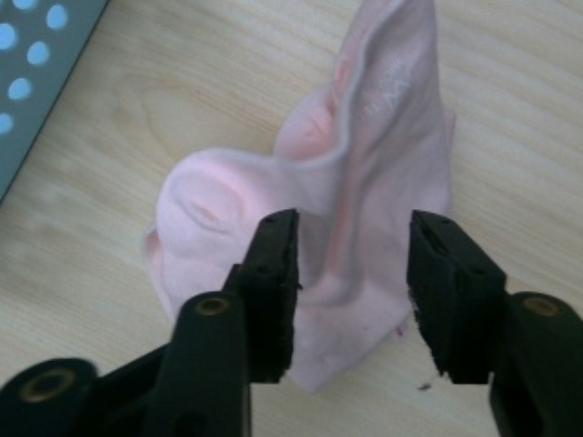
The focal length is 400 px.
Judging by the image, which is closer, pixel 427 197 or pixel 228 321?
pixel 228 321

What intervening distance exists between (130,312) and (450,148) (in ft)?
0.503

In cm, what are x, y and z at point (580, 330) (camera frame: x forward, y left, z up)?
(6.0, -4.6, -1.8)

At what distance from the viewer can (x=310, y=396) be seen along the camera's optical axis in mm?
172

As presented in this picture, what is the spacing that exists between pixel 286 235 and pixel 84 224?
12.5cm

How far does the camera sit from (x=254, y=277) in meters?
0.074

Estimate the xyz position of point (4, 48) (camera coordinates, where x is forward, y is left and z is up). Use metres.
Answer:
(0.137, 0.094, 0.056)

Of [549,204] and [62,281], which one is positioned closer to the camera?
[549,204]

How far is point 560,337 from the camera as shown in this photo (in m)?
0.058

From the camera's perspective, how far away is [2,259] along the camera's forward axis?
18.1 cm

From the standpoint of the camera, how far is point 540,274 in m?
0.160

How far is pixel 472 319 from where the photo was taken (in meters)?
0.071

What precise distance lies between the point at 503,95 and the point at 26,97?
0.189 m

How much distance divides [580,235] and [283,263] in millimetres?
147

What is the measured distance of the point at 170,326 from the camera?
0.579 feet

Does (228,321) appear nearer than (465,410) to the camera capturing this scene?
Yes

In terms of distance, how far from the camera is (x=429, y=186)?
0.141 m
